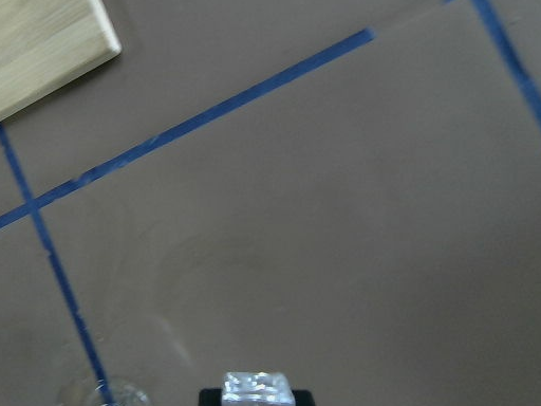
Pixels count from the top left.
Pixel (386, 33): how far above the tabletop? 0 cm
